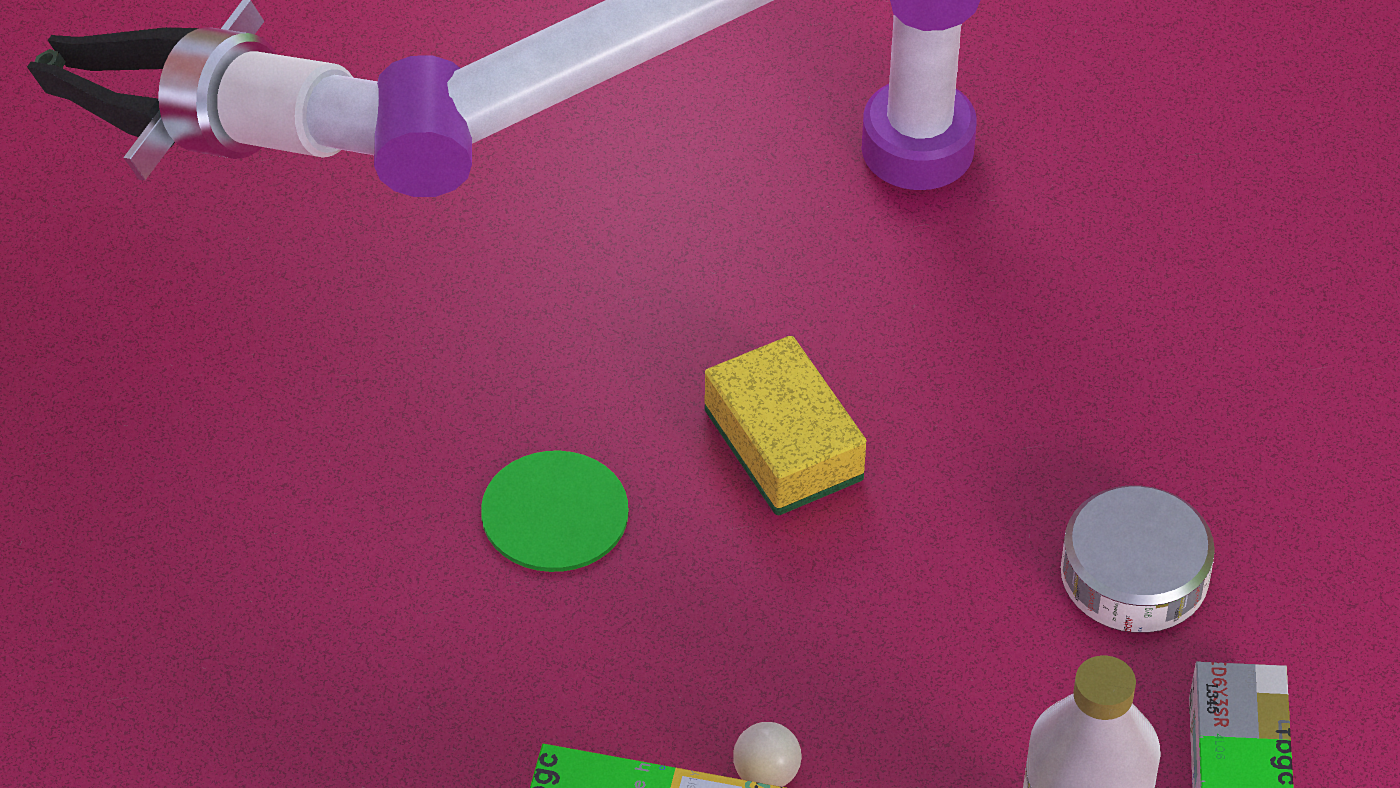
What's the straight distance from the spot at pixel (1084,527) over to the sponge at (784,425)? 18 cm
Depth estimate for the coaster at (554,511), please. It's roughly 218 cm from the lens.
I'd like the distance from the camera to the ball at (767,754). Close to 204 cm.
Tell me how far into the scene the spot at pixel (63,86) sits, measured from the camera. The spot at pixel (63,86) sits about 225 cm away.
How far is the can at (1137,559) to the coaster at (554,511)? Looks like 34 cm.
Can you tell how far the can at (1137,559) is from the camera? 213 cm, roughly.
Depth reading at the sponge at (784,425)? Maybe 218 cm.
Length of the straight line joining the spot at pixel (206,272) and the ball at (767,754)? Around 50 cm.
